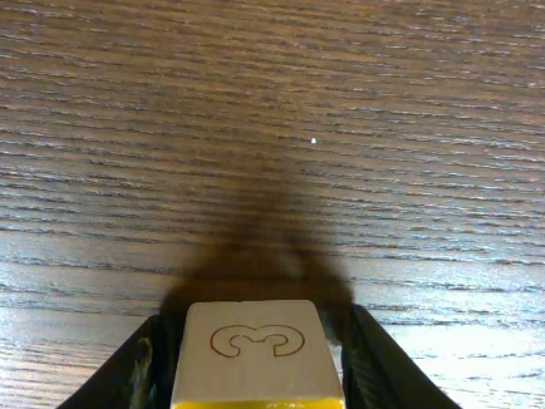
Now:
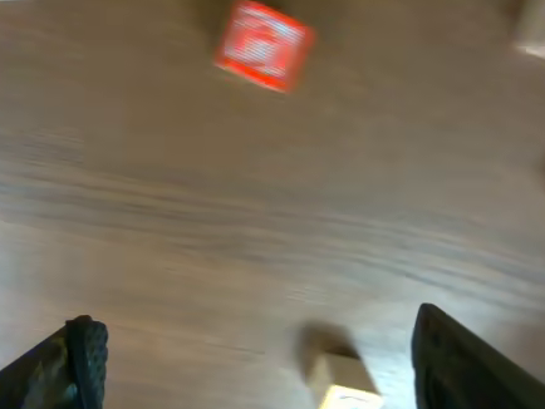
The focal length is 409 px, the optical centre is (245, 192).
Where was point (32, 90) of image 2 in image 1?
[91, 66]
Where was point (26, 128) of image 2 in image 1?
[88, 161]
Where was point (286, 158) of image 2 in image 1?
out of view
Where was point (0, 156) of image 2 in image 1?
[35, 232]
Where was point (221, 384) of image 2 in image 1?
out of view
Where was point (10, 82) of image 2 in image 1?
[37, 50]
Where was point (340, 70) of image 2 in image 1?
out of view
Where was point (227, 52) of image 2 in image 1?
out of view
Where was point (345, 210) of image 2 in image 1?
out of view
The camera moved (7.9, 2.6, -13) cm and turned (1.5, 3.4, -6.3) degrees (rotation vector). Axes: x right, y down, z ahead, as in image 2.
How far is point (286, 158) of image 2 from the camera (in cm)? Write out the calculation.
Match in image 1: out of view, so can't triangulate
Depth by eye ≈ 22.9 cm
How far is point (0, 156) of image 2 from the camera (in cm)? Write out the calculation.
Match in image 1: (35, 232)
Lens distortion: small
Corrected for the turn = (35, 232) rotated by (-1.5, -3.4, 6.3) degrees = (-1, 219)
Parallax in y = 219 − 156 = 63 px
Pixels from centre = 219 − 192 = 27 px
Depth = (focal length × move down − pixels from centre × move ahead) / parallax = (409 × 2.6 − 27 × (-13)) / 63 = (1063.4 − (-351)) / 63 = 1414.4 / 63 = 22.5 cm
